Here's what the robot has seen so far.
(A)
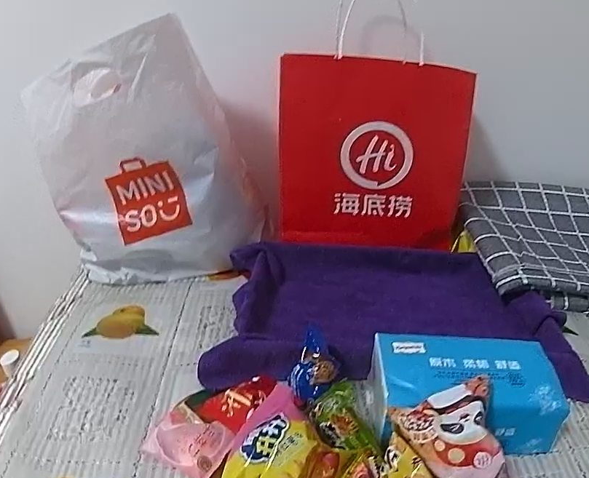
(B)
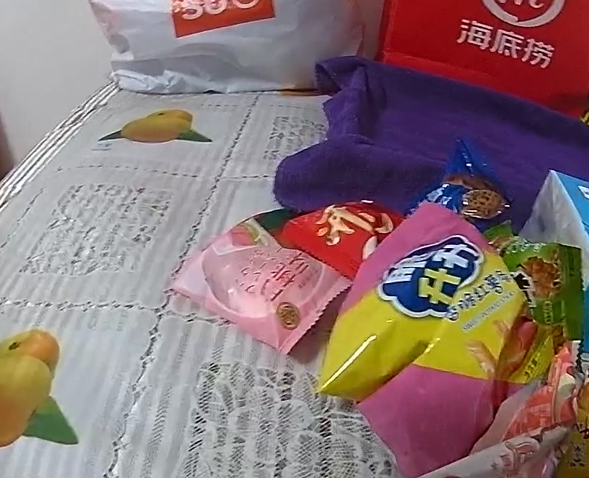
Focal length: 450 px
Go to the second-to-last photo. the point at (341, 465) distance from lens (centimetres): 27.0
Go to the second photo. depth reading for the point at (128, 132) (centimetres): 33.7
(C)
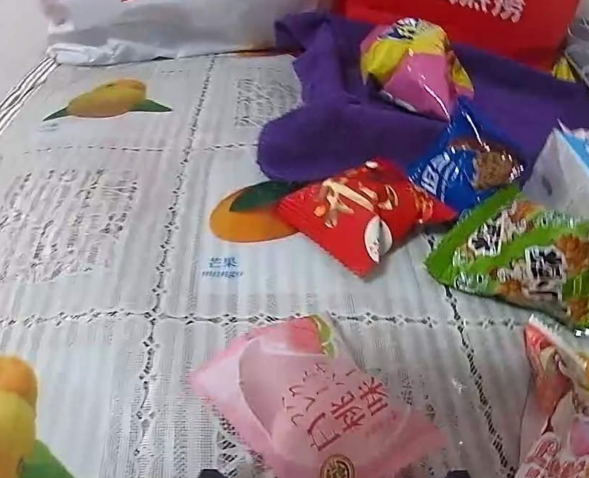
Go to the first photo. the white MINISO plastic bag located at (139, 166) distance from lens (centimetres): 48.6
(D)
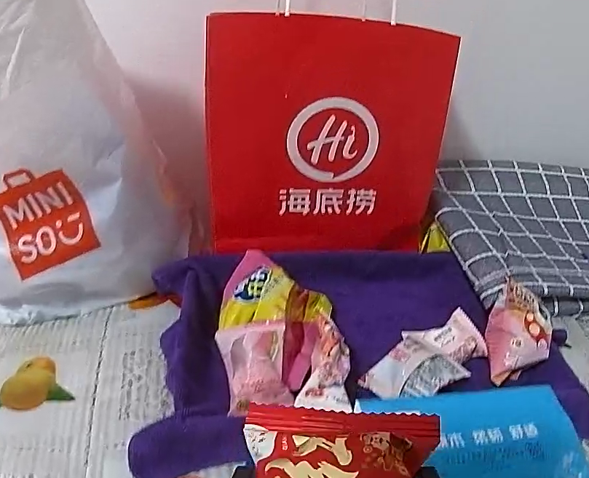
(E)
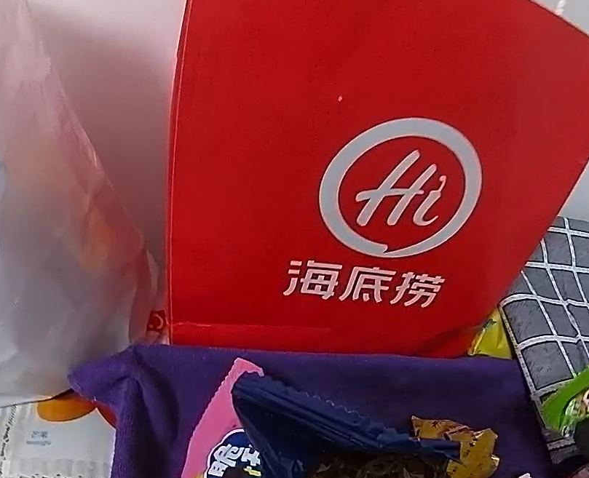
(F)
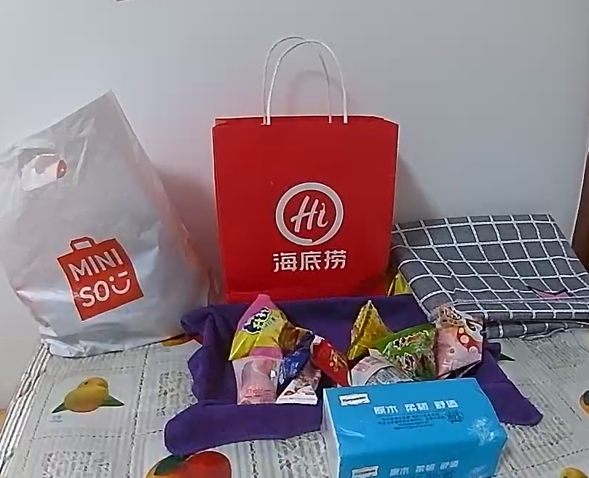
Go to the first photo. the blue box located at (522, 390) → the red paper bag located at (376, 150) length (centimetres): 32.2
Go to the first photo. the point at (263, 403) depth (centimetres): 30.9
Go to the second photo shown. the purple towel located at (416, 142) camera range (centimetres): 34.8
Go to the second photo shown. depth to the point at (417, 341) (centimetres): 13.3
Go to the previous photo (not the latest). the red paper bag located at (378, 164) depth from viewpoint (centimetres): 20.9
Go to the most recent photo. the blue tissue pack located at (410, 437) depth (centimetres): 32.7
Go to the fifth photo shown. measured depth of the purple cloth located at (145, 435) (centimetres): 21.8
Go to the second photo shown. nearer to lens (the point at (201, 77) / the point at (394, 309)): point at (394, 309)
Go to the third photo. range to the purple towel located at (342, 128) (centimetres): 22.5
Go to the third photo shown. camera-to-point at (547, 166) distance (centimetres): 22.1
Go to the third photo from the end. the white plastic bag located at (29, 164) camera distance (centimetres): 32.3
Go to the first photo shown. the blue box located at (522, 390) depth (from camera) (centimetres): 29.7
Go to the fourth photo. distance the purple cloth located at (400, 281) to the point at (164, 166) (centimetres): 27.3
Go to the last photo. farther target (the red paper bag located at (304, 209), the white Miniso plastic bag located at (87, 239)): red paper bag
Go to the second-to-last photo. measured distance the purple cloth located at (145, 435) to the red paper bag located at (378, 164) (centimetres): 18.6
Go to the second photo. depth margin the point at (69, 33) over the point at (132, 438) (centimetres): 37.5
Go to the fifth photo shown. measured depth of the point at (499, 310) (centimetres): 32.9
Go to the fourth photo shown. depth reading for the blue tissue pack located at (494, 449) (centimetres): 23.0
